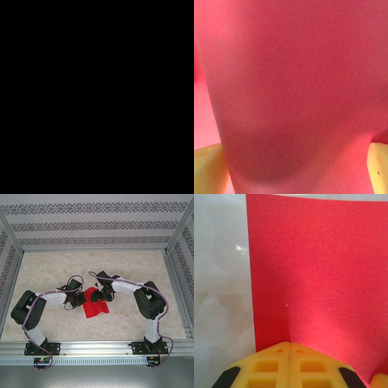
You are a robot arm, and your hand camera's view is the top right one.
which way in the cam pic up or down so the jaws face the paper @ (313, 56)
up
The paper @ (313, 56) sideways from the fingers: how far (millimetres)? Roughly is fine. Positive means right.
+5
